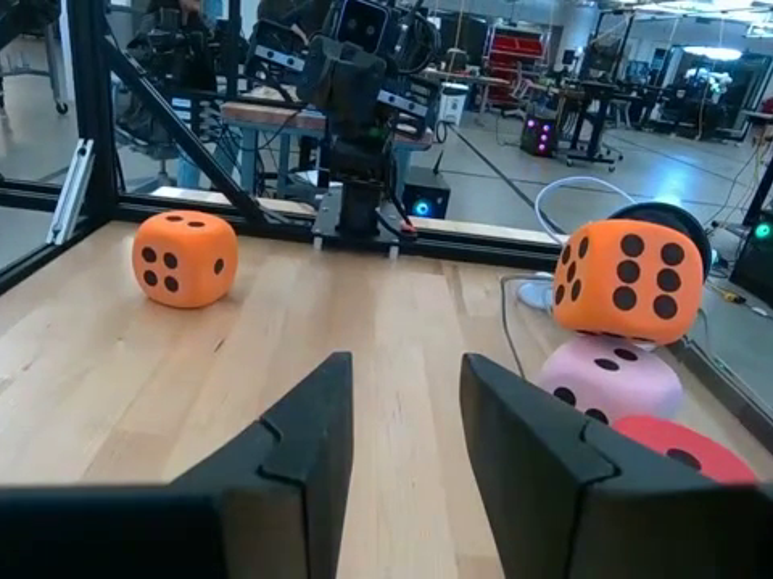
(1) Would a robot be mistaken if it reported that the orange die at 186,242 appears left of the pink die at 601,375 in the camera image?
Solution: No
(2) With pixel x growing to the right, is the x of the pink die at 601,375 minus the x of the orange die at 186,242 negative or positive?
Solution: Positive
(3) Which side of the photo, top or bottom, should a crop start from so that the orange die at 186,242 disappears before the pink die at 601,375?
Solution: Top
